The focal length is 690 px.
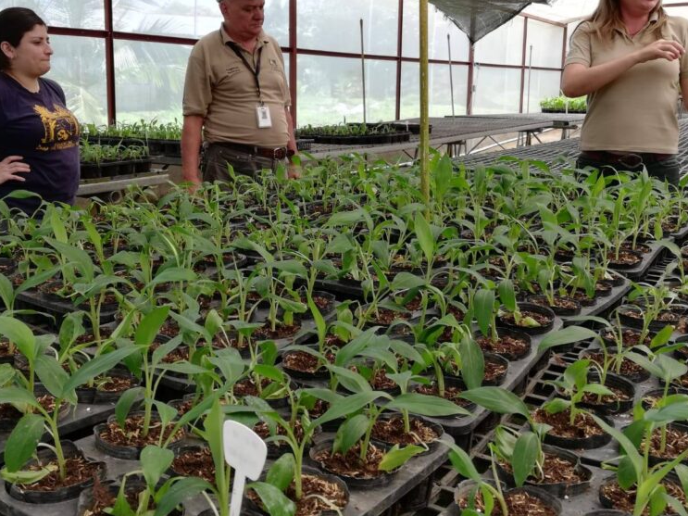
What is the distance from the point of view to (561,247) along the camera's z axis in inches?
73.4

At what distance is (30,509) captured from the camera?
0.75m

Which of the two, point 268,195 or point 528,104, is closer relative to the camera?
point 268,195

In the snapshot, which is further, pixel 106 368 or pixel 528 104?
pixel 528 104

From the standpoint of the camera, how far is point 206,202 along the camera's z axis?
1.99 metres

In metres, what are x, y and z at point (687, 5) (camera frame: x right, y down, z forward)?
(7.55, -5.57, 15.15)

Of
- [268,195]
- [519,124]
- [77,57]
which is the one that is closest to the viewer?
[268,195]

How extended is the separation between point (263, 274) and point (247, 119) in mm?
1563

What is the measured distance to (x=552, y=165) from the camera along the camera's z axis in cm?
304

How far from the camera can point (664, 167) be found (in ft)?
7.80

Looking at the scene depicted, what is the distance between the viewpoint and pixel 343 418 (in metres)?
0.97

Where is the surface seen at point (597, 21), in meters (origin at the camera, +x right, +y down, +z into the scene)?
(0.82, -0.76, 2.21)

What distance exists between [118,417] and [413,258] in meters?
0.94

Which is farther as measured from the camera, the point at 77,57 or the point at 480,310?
the point at 77,57

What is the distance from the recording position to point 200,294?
4.65 ft

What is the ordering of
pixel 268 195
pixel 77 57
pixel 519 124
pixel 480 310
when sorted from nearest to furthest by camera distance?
pixel 480 310 → pixel 268 195 → pixel 77 57 → pixel 519 124

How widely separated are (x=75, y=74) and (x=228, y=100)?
11.6 ft

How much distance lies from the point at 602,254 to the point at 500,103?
42.7 ft

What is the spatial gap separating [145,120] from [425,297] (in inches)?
231

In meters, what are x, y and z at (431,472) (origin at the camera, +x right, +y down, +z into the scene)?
(0.11, 0.27, 0.87)

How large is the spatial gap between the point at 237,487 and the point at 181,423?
0.81 ft

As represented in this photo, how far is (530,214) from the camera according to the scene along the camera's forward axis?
208 centimetres

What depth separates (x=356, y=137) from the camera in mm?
4826
